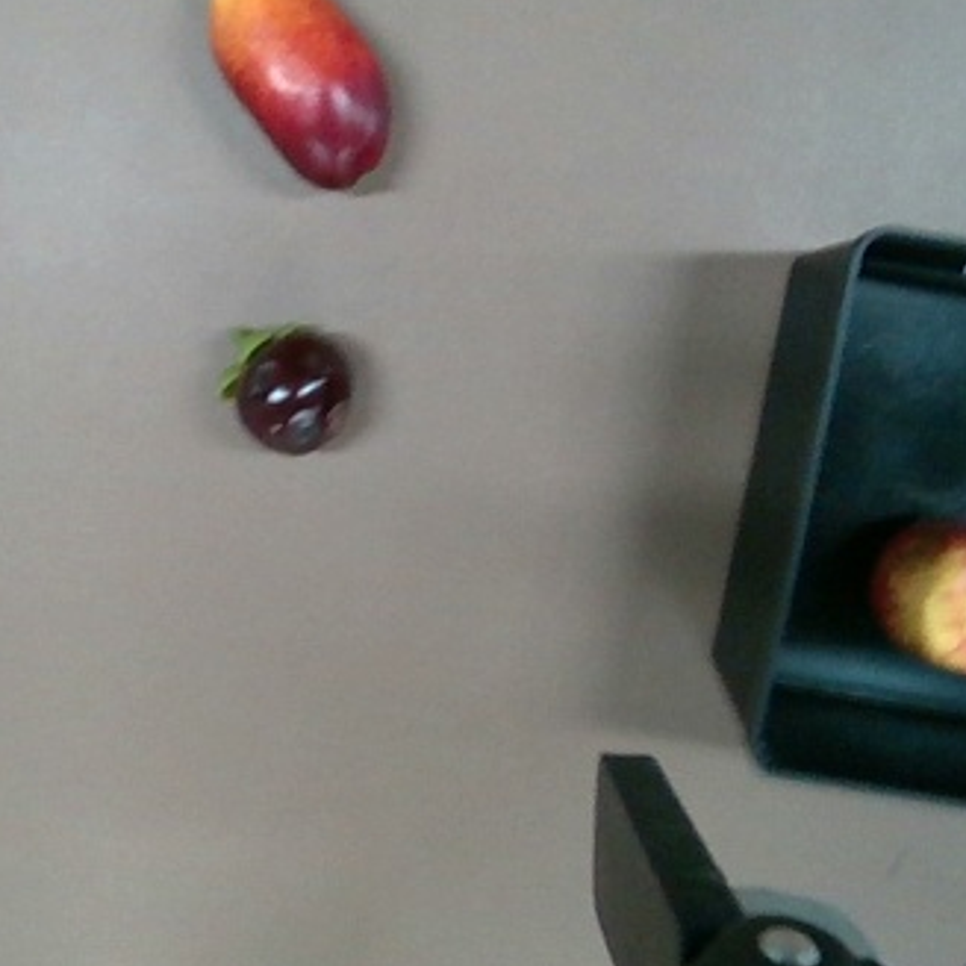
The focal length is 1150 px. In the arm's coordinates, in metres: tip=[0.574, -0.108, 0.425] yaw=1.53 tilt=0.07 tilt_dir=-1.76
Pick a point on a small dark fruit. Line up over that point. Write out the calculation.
Small dark fruit: at (293, 381)
Going straight down, the gripper lands at: (366, 435)
Error right in the image ~ -0.032 m
Error up in the image ~ 0.033 m
Image right, in the arm's axes = (cos(yaw), sin(yaw)) = (cos(1.53), sin(1.53)) = (0.041, 0.999)
Image up, in the arm's axes = (-sin(yaw), cos(yaw)) = (-0.999, 0.041)
Move = error right * image right + error up * image up = -0.032 * (0.041, 0.999) + 0.033 * (-0.999, 0.041) = (-0.034, -0.031) m
Target = tip + move = (0.574, -0.108) + (-0.034, -0.031) = (0.540, -0.139) m
Length of the move = sqrt((-0.034)**2 + (-0.031)**2) = 0.046 m
Lined up already (within 0.02 m)? 0.046 >= 0.02, so no
